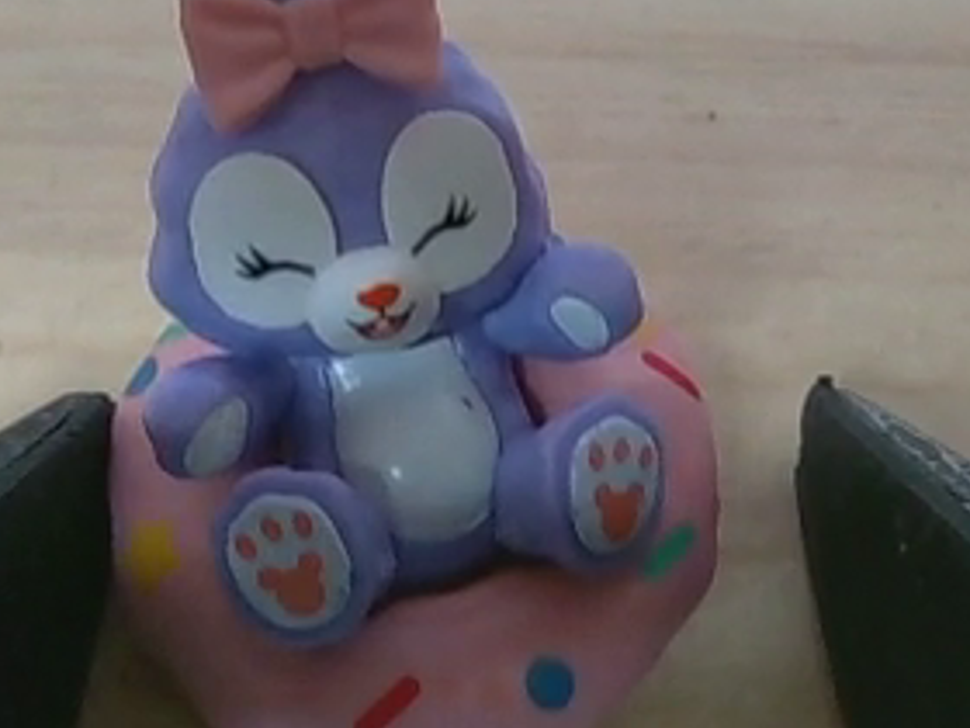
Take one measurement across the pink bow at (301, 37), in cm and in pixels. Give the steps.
True size ≈ 2.2 cm
Edge pixels: (193, 62), (436, 6)
Apparent size = sqrt((436 - 193)^2 + (62 - 6)^2) = 249 px
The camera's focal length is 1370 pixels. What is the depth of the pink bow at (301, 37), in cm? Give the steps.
Depth = focal length * true size / apparent size = 1370 * 2.2 / 249 = 12.1 cm
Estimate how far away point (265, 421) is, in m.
0.127
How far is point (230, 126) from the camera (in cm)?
11.9
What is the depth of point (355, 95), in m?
0.119
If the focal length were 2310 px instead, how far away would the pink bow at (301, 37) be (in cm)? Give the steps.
Depth = focal length * true size / apparent size = 2310 * 2.2 / 249 = 20.4 cm
